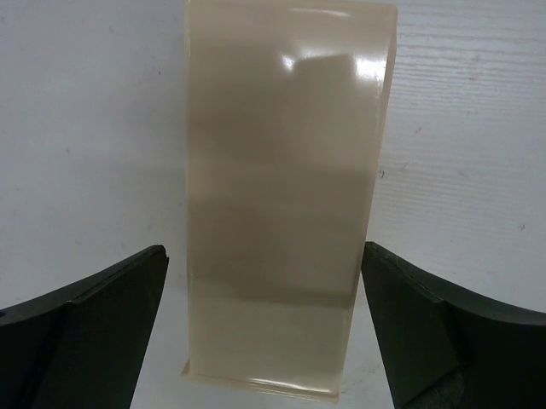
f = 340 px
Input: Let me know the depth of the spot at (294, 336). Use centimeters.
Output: about 16.0 cm
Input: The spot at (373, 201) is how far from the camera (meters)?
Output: about 0.195 m
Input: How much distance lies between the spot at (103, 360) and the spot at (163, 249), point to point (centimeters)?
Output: about 5.8 cm
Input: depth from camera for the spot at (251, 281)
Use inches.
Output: about 6.1 in
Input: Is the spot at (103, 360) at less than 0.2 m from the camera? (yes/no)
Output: yes
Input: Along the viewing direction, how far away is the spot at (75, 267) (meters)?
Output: about 0.244 m
